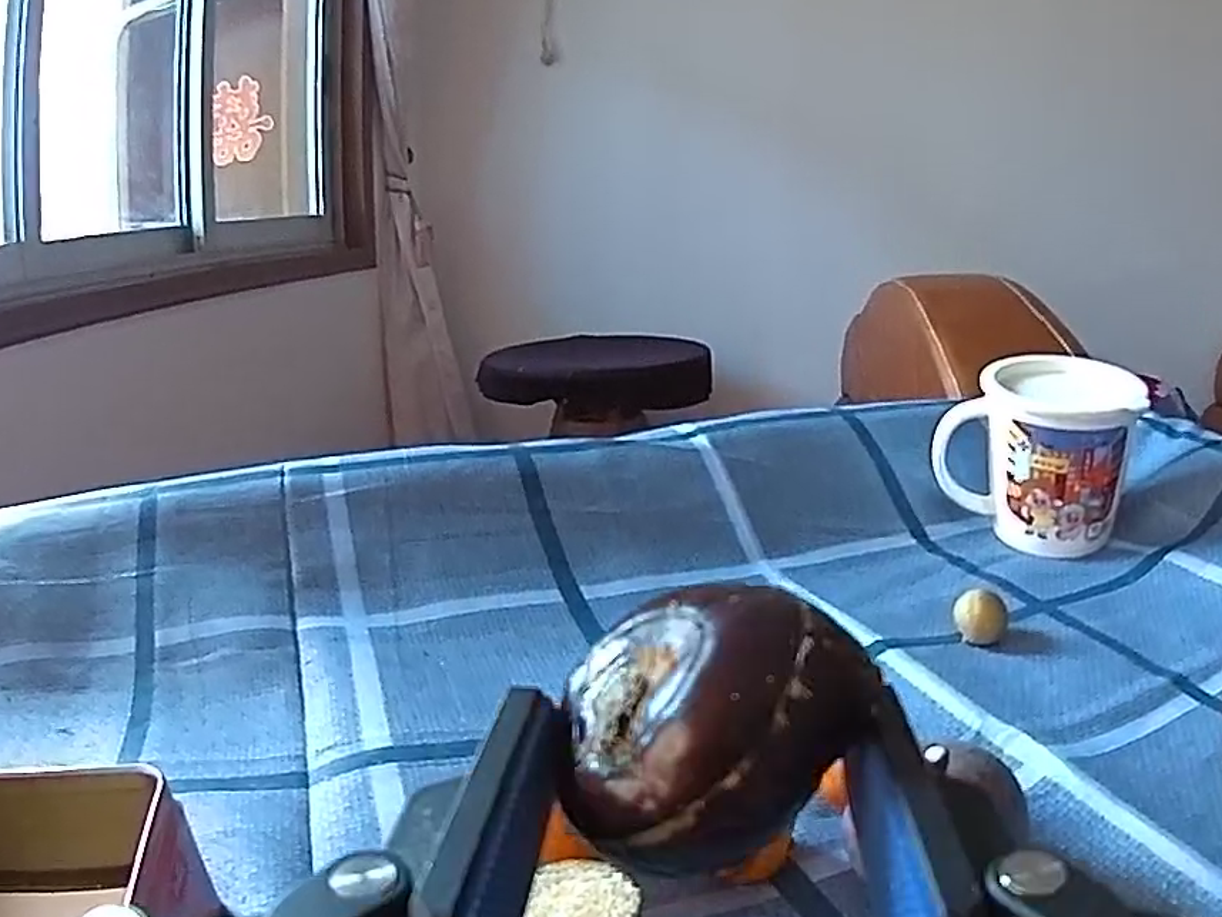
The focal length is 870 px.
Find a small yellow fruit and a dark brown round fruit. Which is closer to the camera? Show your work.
Small yellow fruit: pixel (980, 616), depth: about 37.2 cm
Dark brown round fruit: pixel (710, 712), depth: about 9.8 cm
Comparison: 9.8 < 37.2
Closer: dark brown round fruit
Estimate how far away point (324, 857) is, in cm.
23.8
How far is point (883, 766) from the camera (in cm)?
9.8
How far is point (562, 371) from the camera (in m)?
2.080
